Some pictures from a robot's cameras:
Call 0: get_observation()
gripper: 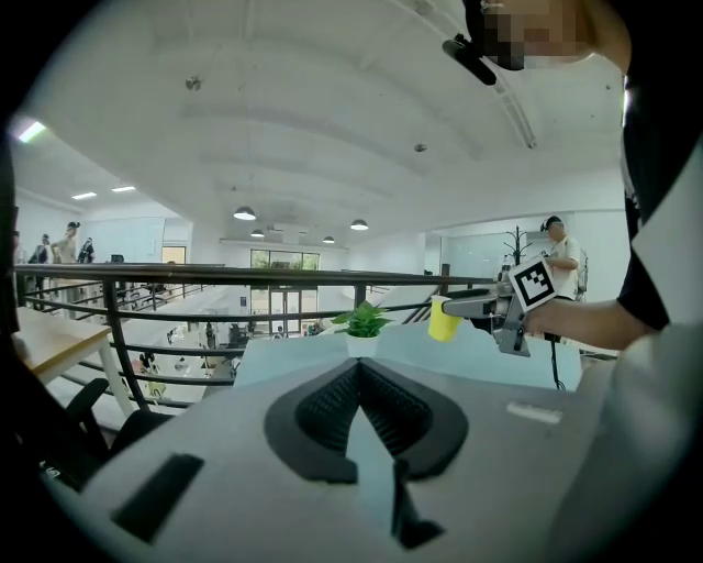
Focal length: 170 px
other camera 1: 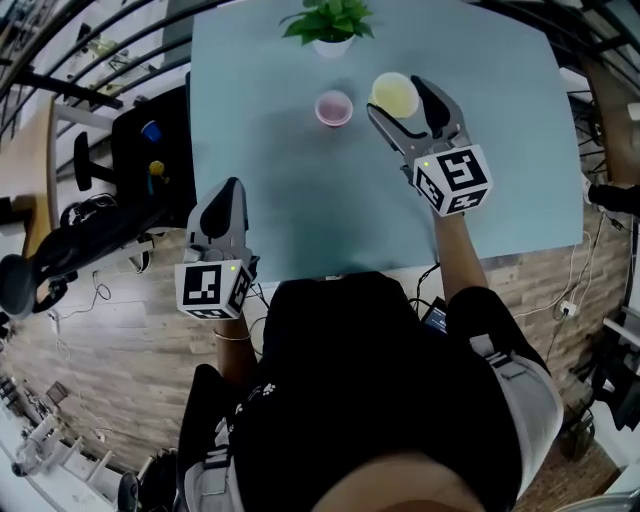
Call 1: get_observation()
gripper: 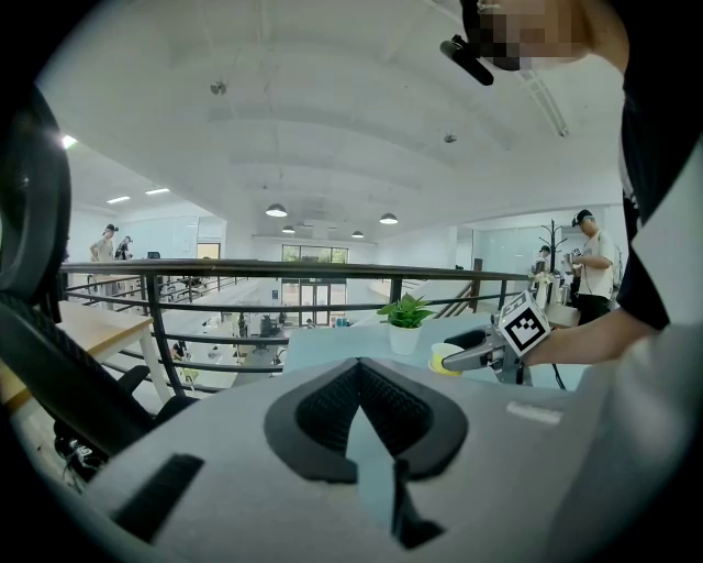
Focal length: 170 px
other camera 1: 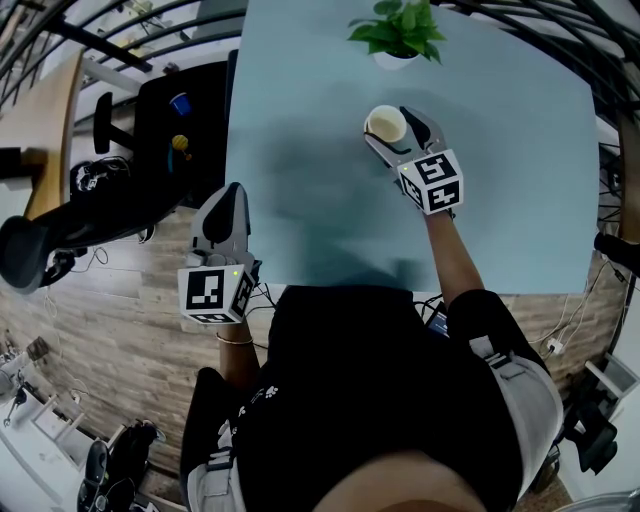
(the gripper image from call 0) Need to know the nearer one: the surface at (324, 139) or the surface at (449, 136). The surface at (449, 136)
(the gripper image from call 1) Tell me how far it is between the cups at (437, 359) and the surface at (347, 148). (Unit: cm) Approx. 433 cm
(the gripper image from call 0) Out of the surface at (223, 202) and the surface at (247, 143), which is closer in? The surface at (247, 143)
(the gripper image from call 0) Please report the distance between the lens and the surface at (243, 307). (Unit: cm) Approx. 666 cm
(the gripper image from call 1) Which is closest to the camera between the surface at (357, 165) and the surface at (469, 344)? The surface at (469, 344)
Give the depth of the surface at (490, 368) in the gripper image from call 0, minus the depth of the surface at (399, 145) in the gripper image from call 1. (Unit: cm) -258 cm
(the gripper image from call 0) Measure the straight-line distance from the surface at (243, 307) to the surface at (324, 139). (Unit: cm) Approx. 726 cm
